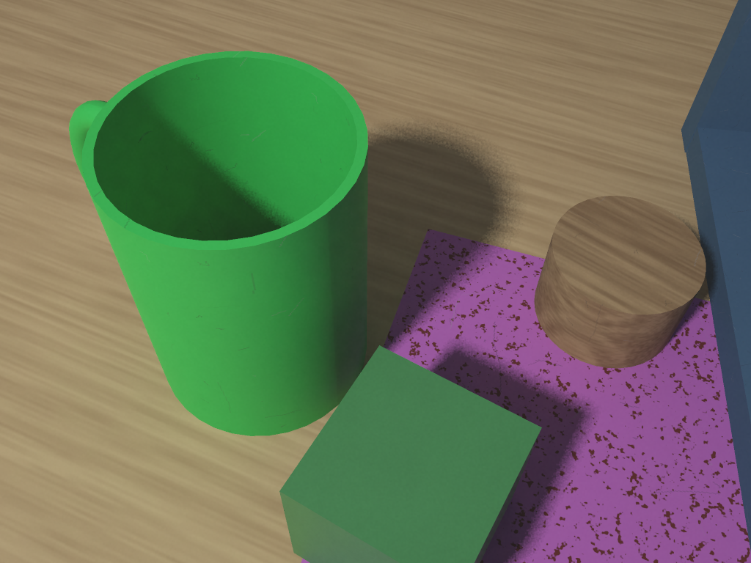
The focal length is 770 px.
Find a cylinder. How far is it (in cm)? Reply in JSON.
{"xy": [617, 281], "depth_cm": 27.2}
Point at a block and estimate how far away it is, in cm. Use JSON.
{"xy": [406, 471], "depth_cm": 21.2}
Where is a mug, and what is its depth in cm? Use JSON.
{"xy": [232, 178], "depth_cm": 27.5}
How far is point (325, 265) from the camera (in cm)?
21.3
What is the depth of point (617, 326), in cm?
27.1
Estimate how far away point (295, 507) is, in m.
0.211
